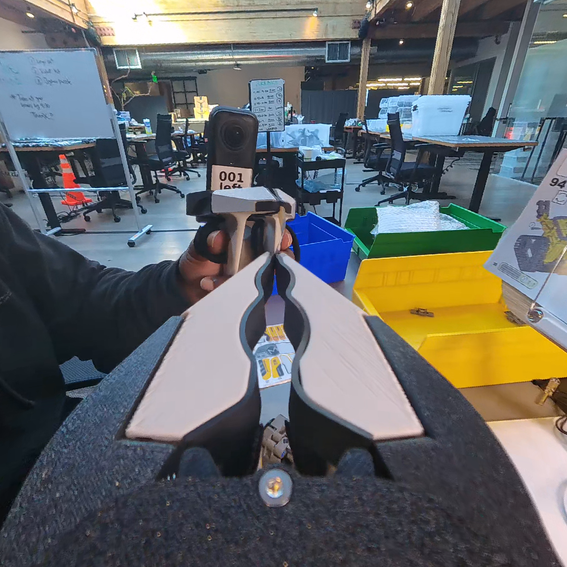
Q: What distance is there between the spot at (28,166) and the spot at (143,389)?
[A] 99.1 inches
[B] 154.7 inches
[C] 241.6 inches
[D] 63.5 inches
A: B
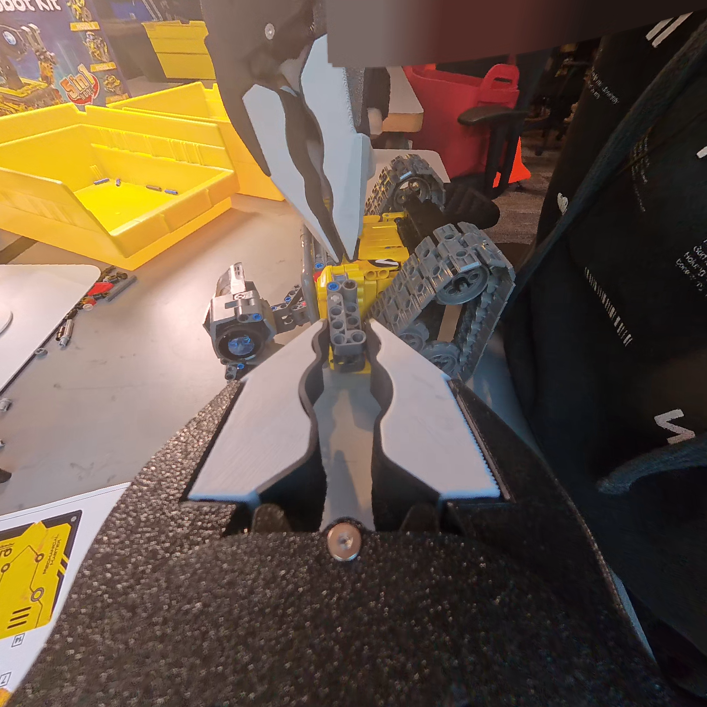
Q: What distance is there between the spot at (66,640) and the spot at (80,281)?
[A] 85.2 inches
[B] 16.1 inches
[C] 28.0 inches
[D] 48.9 inches
A: B
